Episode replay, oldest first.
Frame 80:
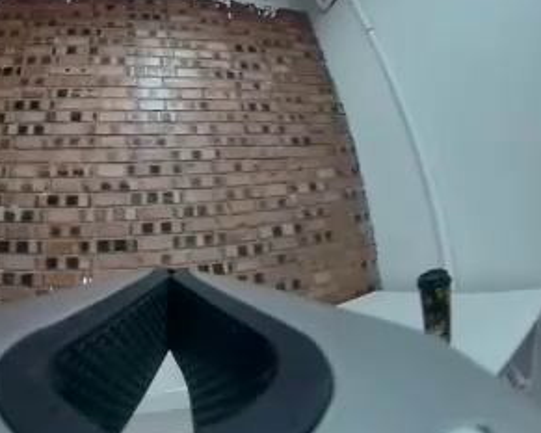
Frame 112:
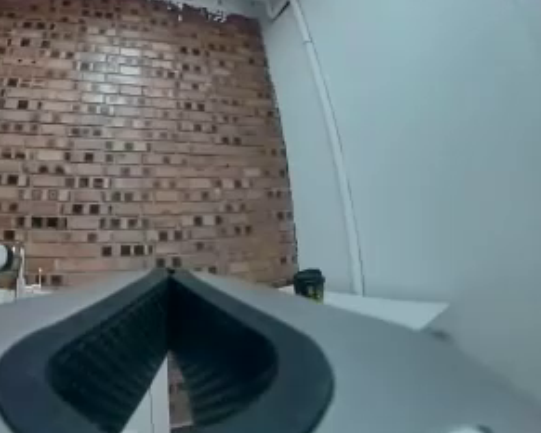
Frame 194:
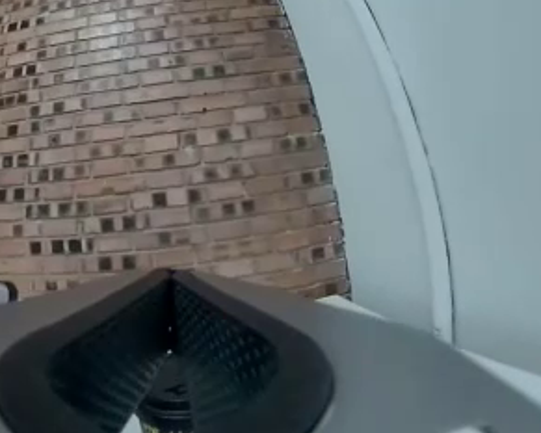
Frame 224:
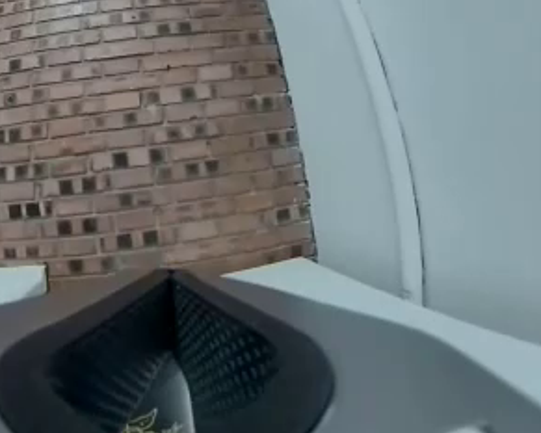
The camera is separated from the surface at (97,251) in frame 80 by 93.6 cm.
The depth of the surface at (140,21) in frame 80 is 108.2 cm.
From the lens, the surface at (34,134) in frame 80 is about 82.4 cm away.
